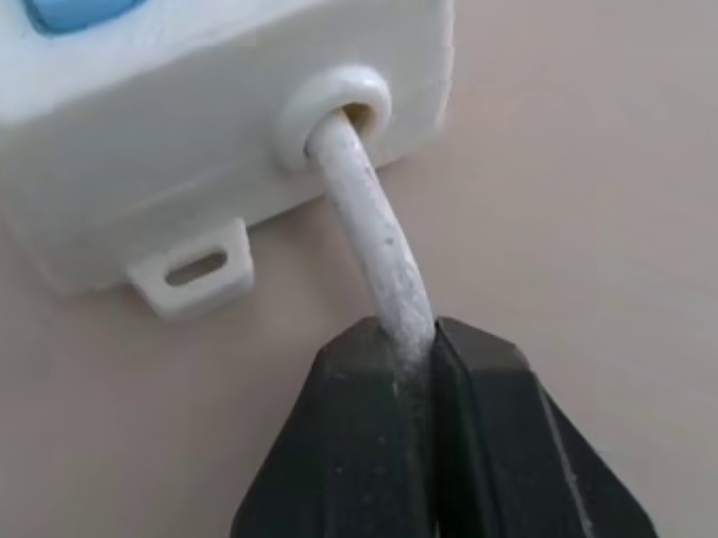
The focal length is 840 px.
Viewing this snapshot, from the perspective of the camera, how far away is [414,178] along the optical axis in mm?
130

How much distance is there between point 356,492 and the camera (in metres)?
0.066

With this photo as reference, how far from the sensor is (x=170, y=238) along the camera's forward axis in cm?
11.3

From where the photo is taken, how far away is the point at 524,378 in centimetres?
7.8

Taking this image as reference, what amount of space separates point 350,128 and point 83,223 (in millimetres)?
36

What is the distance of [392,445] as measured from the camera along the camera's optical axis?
0.070 meters

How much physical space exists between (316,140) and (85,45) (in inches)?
1.18

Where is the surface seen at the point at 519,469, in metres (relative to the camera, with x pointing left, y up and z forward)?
(-0.013, -0.016, 0.068)

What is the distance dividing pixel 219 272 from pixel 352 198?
0.085ft

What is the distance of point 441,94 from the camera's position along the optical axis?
0.388ft

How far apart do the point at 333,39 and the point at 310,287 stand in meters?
0.039

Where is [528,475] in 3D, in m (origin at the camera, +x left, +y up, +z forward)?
(-0.014, -0.017, 0.068)

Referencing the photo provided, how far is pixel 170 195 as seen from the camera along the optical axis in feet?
0.352

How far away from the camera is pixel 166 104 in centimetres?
9.7

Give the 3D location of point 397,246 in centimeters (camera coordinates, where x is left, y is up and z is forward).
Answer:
(-0.4, 0.3, 9.8)

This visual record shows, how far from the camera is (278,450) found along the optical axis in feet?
0.231

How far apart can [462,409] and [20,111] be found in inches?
2.29
